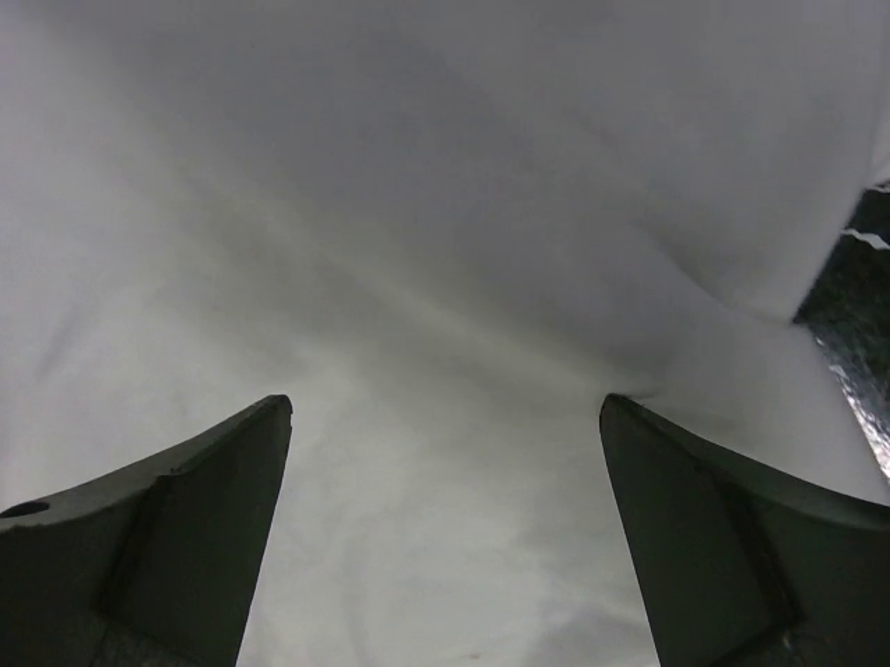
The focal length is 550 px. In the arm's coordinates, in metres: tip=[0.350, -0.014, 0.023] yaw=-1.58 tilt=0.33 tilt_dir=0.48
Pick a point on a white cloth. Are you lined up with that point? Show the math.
White cloth: pixel (447, 223)
Going straight down, the gripper lands at: (453, 374)
Gap right in the image ~ -0.001 m
Gap up in the image ~ 0.049 m
Image right, in the arm's axes = (cos(yaw), sin(yaw)) = (cos(-1.58), sin(-1.58)) = (-0.009, -1.000)
Image up, in the arm's axes = (-sin(yaw), cos(yaw)) = (1.000, -0.009)
Move = gap right * image right + gap up * image up = -0.001 * (-0.009, -1.000) + 0.049 * (1.000, -0.009) = (0.049, 0.001) m
Goal = tip + move = (0.350, -0.014) + (0.049, 0.001) = (0.399, -0.013) m
Length of the move = sqrt(0.049**2 + 0.001**2) = 0.049 m
Lined up (within 0.02 m)? 0.049 >= 0.02, so no
